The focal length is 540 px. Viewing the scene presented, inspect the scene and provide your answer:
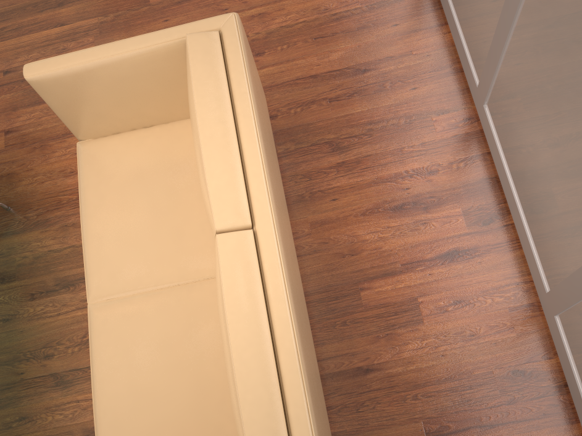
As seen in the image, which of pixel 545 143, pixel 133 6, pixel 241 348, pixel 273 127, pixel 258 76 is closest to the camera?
pixel 241 348

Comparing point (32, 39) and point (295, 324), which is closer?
point (295, 324)

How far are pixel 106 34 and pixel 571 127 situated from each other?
100 inches

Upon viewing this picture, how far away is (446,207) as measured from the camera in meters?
2.56

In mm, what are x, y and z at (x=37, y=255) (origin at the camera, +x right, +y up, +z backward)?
(-1283, -192, -2761)

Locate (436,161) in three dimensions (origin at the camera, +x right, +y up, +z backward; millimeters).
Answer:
(698, 268, -2655)

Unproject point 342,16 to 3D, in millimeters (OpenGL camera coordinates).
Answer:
(280, 1079, -3040)

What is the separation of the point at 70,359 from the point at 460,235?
6.29ft

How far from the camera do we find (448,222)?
8.31 ft

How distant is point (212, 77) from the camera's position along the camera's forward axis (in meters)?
1.99

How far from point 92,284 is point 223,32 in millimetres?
1114

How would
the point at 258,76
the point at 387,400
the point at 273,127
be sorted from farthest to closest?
the point at 273,127 > the point at 258,76 > the point at 387,400

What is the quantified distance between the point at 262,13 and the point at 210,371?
6.67 feet

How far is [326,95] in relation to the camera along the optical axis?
2.87 metres

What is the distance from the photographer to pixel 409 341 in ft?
7.73

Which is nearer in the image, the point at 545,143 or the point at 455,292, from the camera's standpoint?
the point at 545,143

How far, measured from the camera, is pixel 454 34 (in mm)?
2827

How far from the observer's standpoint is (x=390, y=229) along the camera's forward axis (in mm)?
2559

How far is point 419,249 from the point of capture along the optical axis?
250 cm

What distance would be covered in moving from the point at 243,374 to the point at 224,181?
637 mm

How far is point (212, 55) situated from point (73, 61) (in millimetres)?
555

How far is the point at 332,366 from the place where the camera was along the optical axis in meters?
2.36

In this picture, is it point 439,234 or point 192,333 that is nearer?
point 192,333
